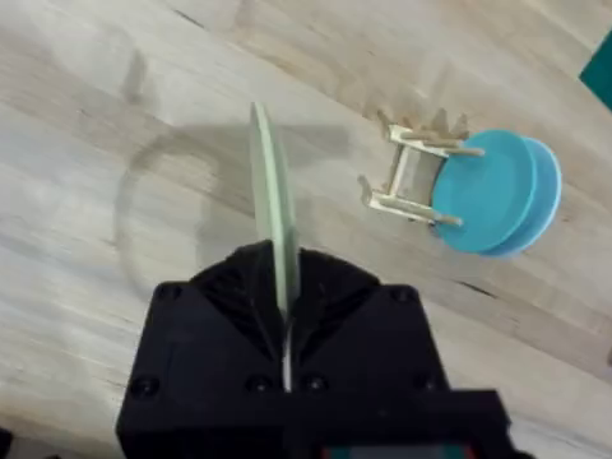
- Where in the image do you see a wooden rack, and how far from the camera (in cm)? Return JSON.
- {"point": [415, 181], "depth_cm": 48.6}
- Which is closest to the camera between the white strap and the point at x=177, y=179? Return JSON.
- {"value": null}
